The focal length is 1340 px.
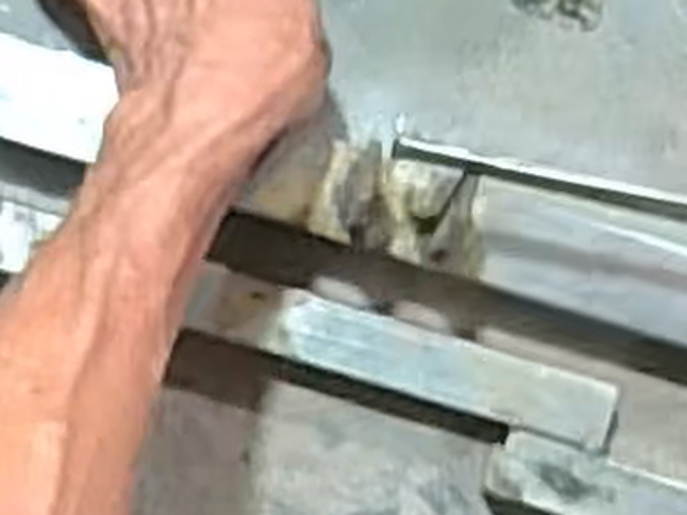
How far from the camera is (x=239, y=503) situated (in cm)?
58.7

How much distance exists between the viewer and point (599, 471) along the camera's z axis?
56.4 cm

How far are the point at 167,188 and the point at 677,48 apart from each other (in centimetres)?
27.8

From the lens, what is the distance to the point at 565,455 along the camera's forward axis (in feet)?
1.85

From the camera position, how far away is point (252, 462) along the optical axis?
58.8cm

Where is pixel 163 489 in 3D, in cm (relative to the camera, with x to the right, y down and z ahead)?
(-7.8, 10.1, 59.1)

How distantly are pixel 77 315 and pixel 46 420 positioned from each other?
37mm

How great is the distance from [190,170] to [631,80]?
0.806 ft

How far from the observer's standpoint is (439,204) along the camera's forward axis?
54.6 centimetres

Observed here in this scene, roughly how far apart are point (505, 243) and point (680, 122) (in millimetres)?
111

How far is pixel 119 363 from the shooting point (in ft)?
1.29

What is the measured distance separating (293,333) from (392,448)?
7.3 centimetres

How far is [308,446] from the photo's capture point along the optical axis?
58.9 centimetres

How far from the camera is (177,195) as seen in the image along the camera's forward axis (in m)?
0.43

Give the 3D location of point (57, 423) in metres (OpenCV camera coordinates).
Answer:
(-0.077, 0.045, 0.368)

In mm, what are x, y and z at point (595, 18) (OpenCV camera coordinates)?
(112, -106, 594)

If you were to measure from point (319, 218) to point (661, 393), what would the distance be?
18.1 centimetres

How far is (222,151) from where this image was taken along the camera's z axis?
447 mm
